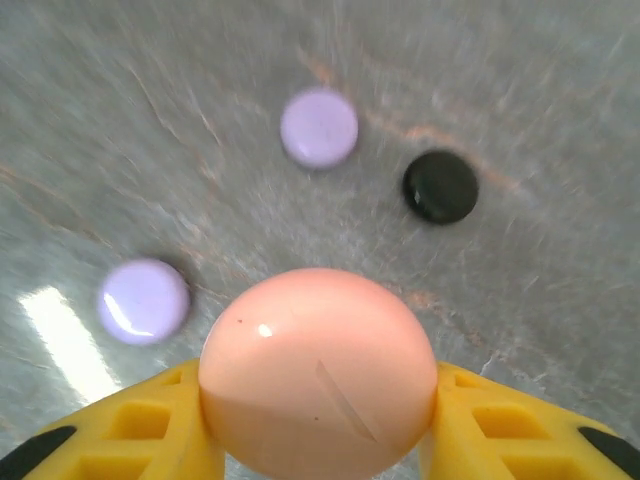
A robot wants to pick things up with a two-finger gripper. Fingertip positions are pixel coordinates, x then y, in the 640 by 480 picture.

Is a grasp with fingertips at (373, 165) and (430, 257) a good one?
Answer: No

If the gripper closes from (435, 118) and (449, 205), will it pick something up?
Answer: No

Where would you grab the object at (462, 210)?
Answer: [[407, 145], [464, 235]]

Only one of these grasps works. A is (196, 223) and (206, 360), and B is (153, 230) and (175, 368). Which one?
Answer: B

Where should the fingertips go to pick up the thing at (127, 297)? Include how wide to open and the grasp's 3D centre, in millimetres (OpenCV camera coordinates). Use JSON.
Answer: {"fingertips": [[145, 242], [155, 361]], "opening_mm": 71, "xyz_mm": [-104, 38, 233]}

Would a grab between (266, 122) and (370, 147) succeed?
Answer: Yes

